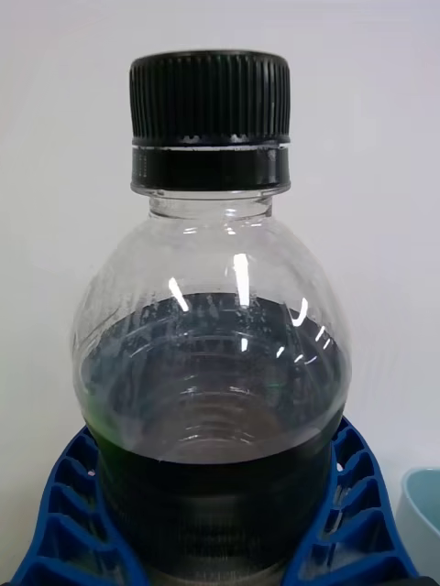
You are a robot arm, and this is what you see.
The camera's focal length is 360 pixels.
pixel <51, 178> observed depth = 28.1 cm
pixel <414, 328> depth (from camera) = 42.5 cm
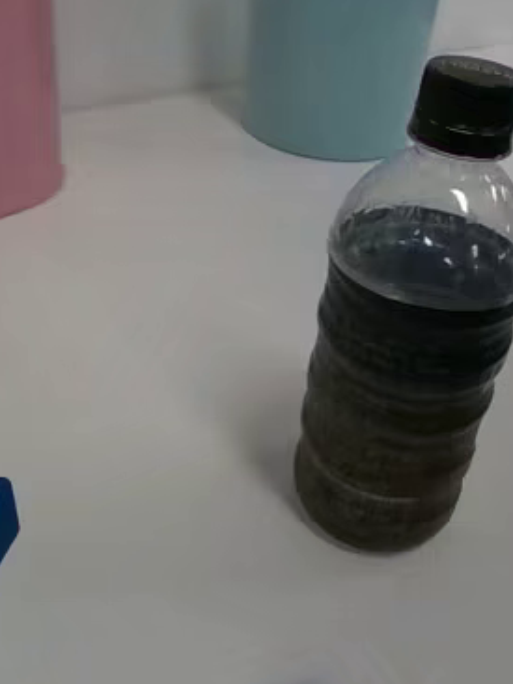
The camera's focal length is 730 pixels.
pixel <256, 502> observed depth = 30.8 cm
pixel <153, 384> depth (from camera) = 36.1 cm
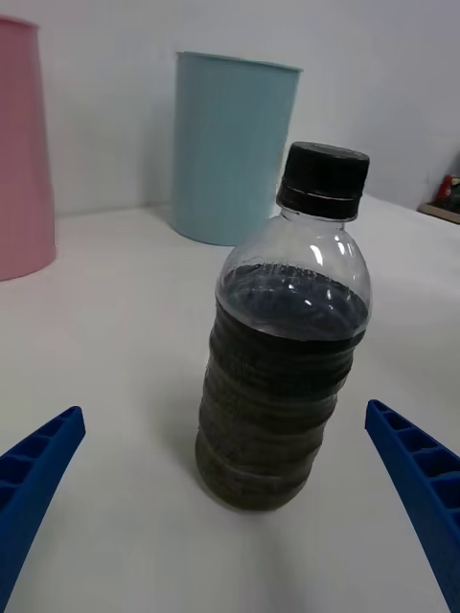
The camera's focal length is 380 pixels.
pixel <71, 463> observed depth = 21.7 cm
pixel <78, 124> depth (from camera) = 50.0 cm
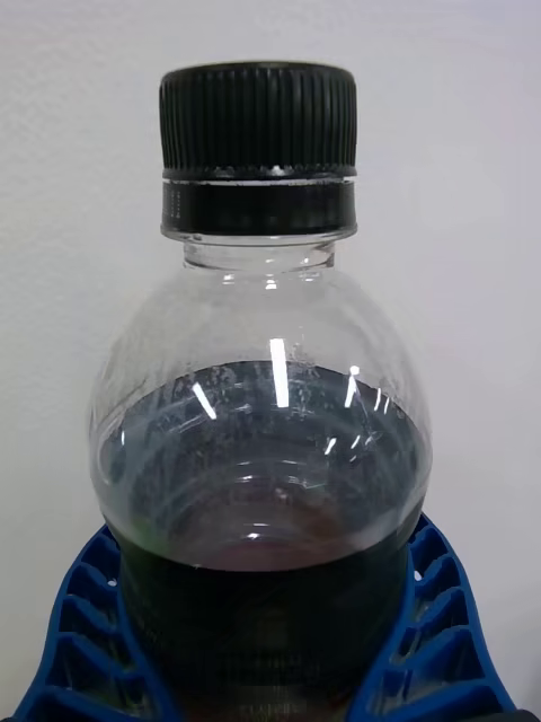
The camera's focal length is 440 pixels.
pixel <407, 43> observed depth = 15.9 cm
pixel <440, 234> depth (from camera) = 18.7 cm
